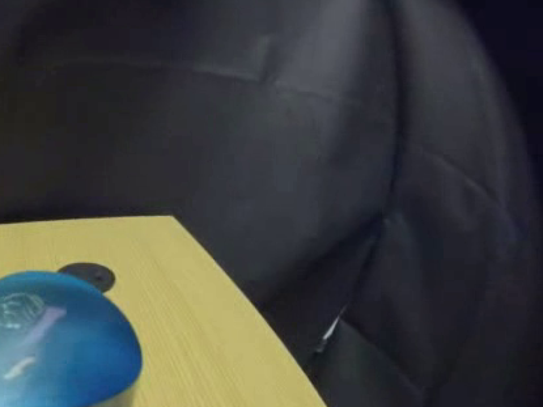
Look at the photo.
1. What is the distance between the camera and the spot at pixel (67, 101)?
I'd say 50.2 cm.
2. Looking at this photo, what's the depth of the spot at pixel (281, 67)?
I'd estimate 65.7 cm.
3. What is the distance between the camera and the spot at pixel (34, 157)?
Roughly 49.7 cm.
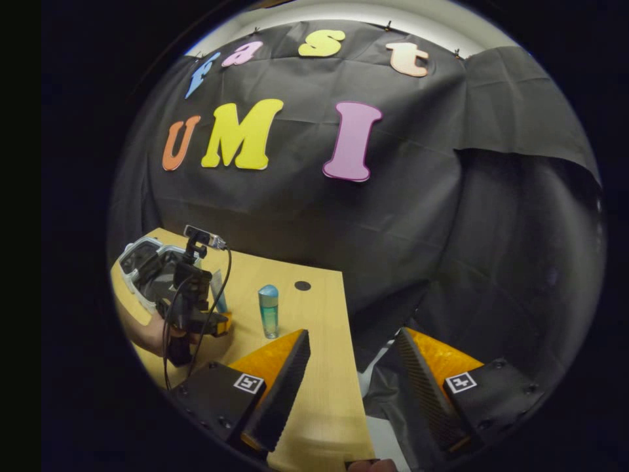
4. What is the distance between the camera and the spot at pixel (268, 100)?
I'd say 68.5 cm.
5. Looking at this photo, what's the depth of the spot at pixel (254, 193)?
I'd estimate 80.5 cm.
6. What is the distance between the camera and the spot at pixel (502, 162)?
Roughly 51.3 cm.
